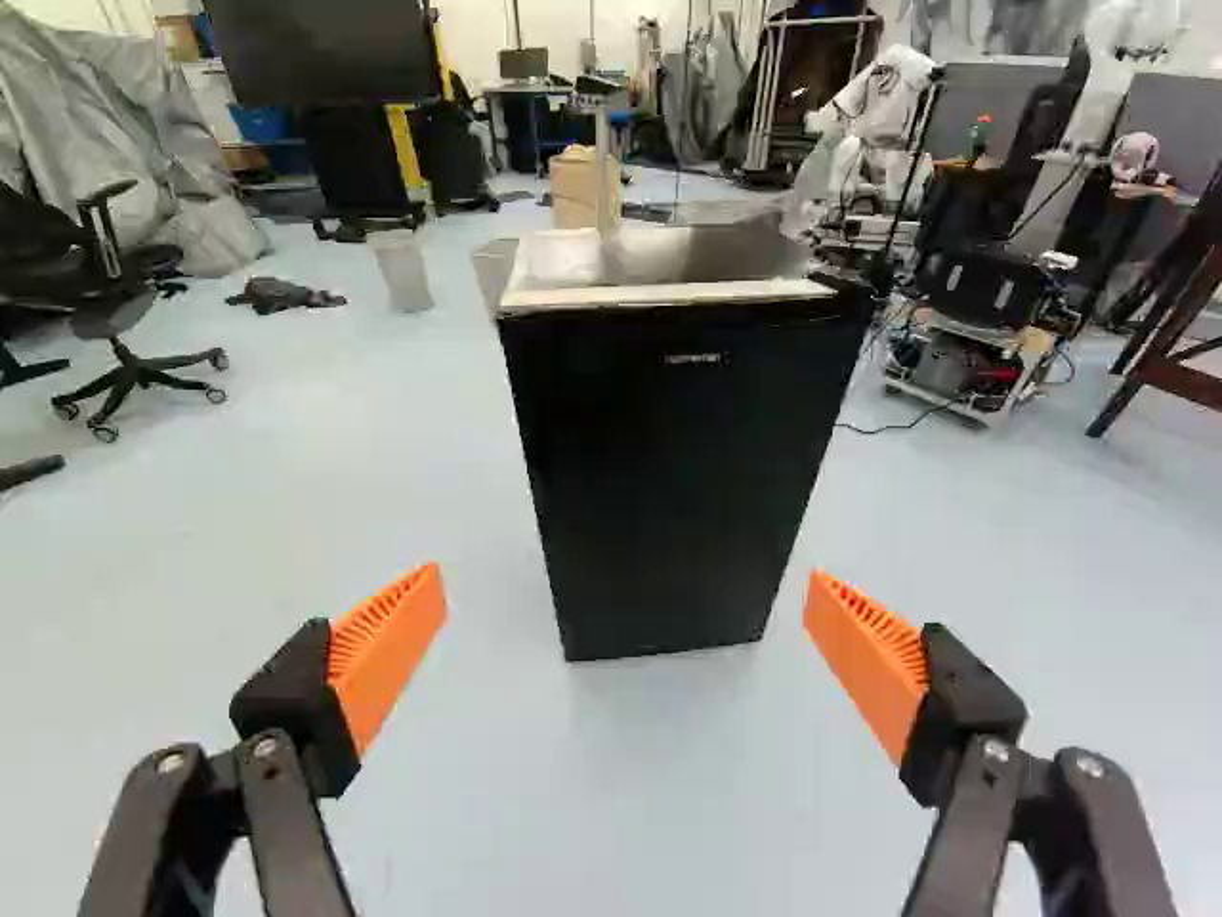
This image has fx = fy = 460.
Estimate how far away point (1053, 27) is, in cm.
264.2
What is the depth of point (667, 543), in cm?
80.3
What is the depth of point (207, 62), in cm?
340.6
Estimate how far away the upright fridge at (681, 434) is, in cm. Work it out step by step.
Real size ≈ 45.6 cm
Endpoints: (523, 451), (835, 419)
Size in pixels = sqrt((835 - 523)^2 + (451 - 419)^2) = 314 px
Distance = focal length * real size / size in pixels = 460 * 45.6 / 314 = 66.8 cm
